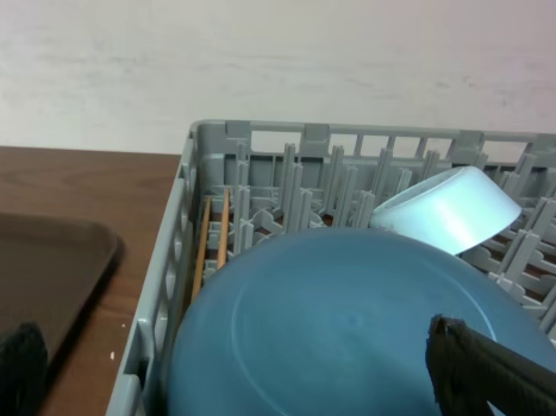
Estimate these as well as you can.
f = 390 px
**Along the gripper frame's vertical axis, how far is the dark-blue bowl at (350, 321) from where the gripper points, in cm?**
4.4 down

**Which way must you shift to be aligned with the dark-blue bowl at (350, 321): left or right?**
right

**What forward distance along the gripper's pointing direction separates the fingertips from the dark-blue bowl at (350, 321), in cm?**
6.4

